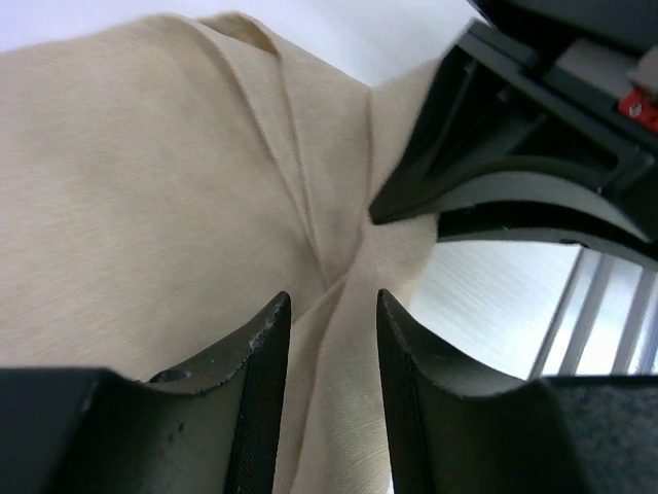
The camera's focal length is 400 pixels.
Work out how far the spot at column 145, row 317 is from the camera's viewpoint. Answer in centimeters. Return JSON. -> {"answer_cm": 16.4}
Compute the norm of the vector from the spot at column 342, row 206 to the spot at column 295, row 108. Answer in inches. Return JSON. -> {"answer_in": 2.3}
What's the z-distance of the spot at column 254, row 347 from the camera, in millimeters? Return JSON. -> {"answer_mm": 94}
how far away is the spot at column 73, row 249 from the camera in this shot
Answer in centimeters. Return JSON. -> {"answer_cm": 16.3}
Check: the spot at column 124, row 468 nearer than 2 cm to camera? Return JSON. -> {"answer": false}
